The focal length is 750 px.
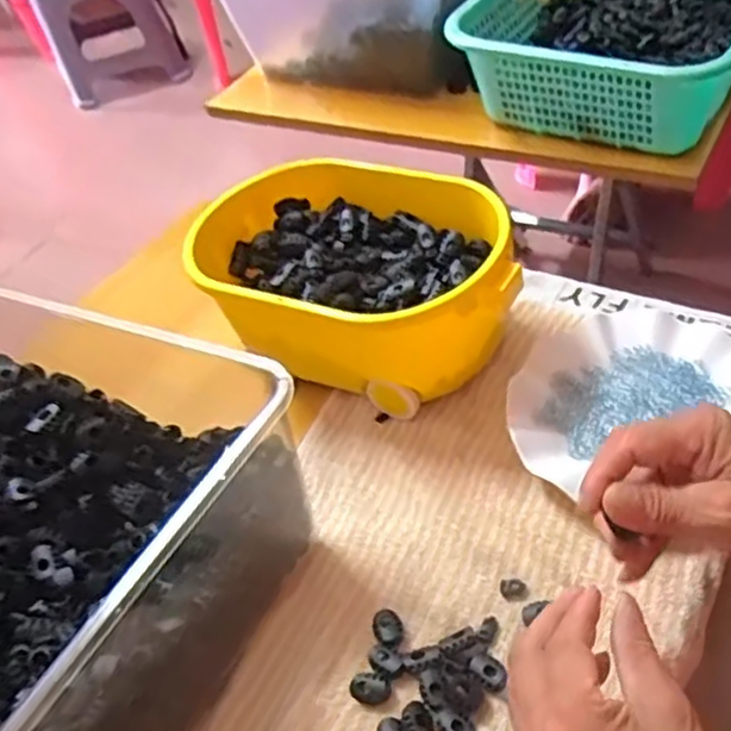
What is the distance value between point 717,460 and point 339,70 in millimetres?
746

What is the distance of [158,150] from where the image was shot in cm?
233.5

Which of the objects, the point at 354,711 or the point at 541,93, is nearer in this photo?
the point at 354,711

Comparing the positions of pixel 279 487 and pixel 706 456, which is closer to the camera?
pixel 706 456

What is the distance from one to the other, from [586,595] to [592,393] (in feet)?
0.707

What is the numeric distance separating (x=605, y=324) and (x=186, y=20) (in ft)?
8.132

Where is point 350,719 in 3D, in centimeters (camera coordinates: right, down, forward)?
(-0.7, 20.2, 41.0)

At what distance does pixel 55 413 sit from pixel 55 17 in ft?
6.484

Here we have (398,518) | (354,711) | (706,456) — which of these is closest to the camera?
(706,456)

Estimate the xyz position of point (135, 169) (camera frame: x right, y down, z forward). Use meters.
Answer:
(-0.586, -0.510, 2.361)

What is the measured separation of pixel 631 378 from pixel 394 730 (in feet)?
0.969

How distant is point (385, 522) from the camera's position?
0.497m

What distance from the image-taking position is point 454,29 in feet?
2.584

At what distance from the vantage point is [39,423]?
1.696ft

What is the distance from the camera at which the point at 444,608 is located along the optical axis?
44.1 centimetres

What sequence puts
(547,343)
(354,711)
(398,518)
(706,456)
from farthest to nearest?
1. (547,343)
2. (398,518)
3. (354,711)
4. (706,456)

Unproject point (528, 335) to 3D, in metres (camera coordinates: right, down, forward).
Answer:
(0.136, -0.022, 0.599)

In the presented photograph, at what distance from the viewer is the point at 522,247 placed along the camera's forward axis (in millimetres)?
1520

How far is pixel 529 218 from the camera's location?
56.70 inches

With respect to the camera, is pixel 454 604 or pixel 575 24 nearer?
pixel 454 604

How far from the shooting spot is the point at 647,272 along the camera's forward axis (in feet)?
4.614

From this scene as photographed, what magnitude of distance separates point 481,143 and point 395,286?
34.1 cm

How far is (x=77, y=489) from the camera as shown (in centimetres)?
50.6
